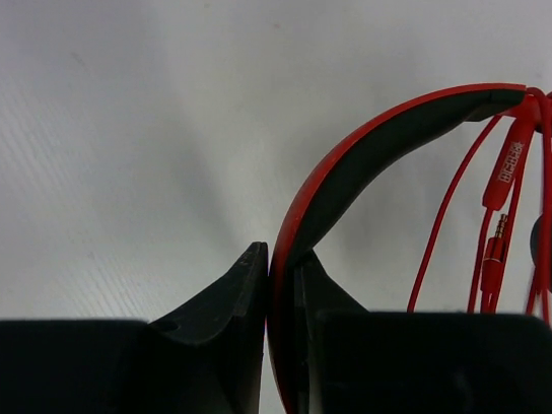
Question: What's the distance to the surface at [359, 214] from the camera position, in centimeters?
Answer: 28.1 centimeters

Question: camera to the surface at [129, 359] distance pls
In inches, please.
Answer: 1.5 inches

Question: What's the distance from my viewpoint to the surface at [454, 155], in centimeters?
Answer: 28.9 centimeters

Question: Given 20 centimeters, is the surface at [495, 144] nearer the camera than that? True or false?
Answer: False

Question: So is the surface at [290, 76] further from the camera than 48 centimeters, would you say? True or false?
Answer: False

